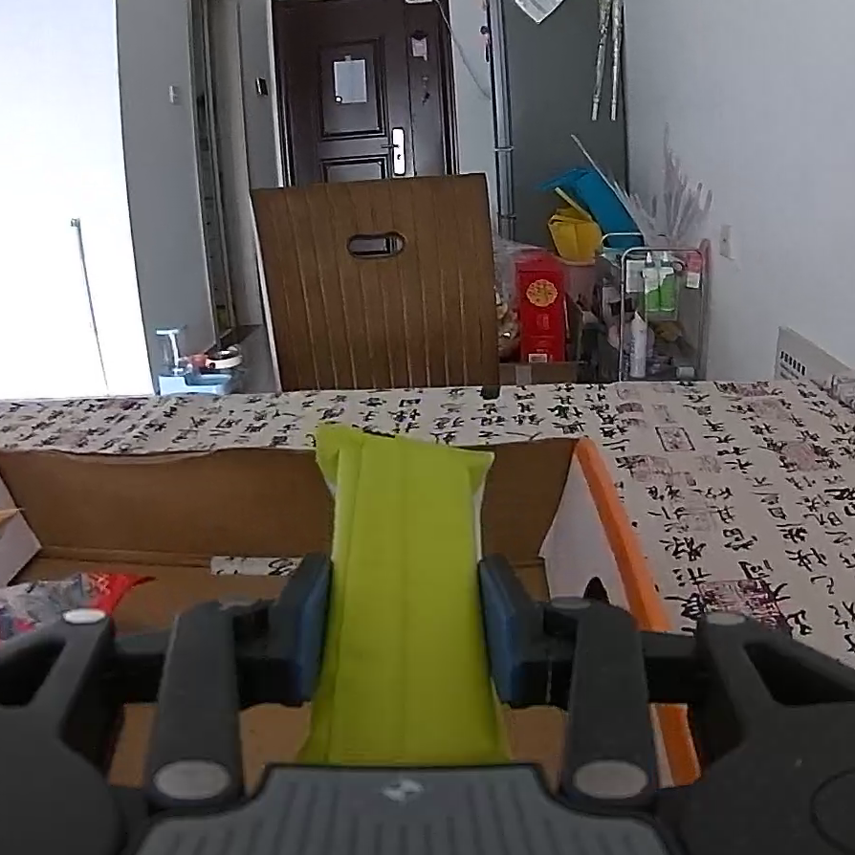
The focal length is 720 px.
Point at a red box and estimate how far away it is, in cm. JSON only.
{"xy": [537, 272], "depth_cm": 181.3}
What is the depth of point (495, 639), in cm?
10.4
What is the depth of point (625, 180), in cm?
279.2
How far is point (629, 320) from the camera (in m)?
1.946
